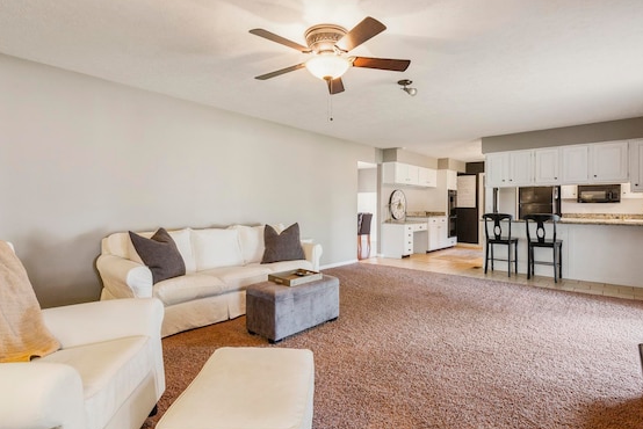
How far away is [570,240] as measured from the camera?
5.17 meters

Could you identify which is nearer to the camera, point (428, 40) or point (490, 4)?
point (490, 4)

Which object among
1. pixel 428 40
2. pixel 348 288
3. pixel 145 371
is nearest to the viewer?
pixel 145 371

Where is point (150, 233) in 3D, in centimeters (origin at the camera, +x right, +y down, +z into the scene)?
(-183, 20, 365)

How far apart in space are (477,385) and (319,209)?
403 centimetres

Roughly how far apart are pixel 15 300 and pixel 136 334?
0.57m

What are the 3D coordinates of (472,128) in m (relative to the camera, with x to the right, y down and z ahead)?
(2.45, -1.40, 5.23)

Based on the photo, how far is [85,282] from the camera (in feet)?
11.1

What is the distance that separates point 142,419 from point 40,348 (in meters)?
0.59

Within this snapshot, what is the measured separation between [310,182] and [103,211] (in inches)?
120

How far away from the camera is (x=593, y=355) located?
2.59m

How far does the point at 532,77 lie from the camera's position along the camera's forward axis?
314cm

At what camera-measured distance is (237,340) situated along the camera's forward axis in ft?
9.74

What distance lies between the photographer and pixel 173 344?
2896mm

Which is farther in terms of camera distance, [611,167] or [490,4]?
[611,167]

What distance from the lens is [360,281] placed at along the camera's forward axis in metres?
5.10

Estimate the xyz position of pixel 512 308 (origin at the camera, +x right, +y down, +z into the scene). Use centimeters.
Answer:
(221, 109, 375)

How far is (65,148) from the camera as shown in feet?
10.6

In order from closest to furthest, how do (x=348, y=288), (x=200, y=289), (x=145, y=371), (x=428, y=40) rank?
(x=145, y=371), (x=428, y=40), (x=200, y=289), (x=348, y=288)

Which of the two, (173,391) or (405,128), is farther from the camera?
(405,128)

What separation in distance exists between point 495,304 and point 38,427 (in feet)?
13.6

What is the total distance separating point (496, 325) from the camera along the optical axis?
3.27 meters

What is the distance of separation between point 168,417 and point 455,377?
1.87 meters
